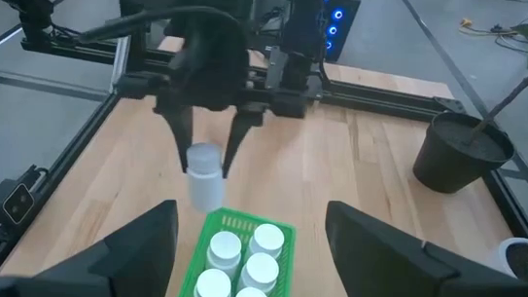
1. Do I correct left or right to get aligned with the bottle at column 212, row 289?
left
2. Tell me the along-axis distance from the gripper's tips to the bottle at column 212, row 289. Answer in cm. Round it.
16 centimetres
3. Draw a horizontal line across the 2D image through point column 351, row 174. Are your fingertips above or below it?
below
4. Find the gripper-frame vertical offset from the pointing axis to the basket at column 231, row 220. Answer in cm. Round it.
15 centimetres down
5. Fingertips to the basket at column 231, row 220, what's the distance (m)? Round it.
0.31 metres
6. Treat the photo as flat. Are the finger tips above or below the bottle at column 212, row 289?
above
